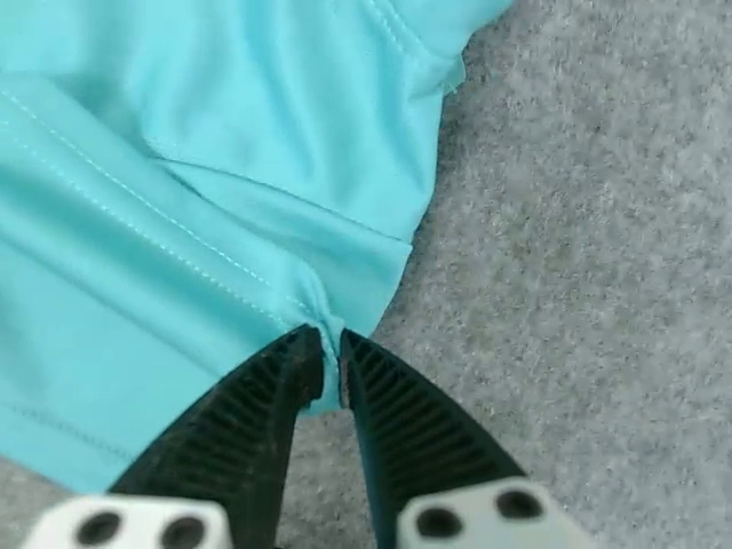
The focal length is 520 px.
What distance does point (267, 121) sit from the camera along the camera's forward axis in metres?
0.152

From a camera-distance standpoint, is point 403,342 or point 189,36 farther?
point 403,342

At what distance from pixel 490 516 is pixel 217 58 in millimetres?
135

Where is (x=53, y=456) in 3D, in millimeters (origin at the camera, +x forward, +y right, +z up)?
(151, -89, -55)

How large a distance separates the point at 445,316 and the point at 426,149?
2.28 inches

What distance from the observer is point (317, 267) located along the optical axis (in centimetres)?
15.4

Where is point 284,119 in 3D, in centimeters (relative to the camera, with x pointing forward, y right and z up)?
(15.2, -2.2, 4.4)

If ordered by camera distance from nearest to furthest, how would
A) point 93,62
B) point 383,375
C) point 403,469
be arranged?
point 403,469, point 383,375, point 93,62

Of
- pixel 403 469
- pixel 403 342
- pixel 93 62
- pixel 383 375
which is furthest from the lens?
pixel 403 342

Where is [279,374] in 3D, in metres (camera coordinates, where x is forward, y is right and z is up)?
(0.112, -0.017, -0.023)

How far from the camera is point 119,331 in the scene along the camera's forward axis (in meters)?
0.150

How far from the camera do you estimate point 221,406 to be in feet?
0.327

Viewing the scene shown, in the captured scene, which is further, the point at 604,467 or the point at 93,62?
the point at 604,467

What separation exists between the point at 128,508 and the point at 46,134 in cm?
11.3

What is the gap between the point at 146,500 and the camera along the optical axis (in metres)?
0.076

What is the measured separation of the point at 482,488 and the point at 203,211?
0.108 meters

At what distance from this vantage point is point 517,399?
188mm

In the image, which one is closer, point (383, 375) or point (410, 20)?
point (383, 375)

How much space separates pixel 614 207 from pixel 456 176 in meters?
0.062

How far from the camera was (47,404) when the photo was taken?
0.149m

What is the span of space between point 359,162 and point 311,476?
10.6 centimetres

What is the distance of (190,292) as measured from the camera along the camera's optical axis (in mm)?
149

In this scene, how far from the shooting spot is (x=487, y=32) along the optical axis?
0.559 ft
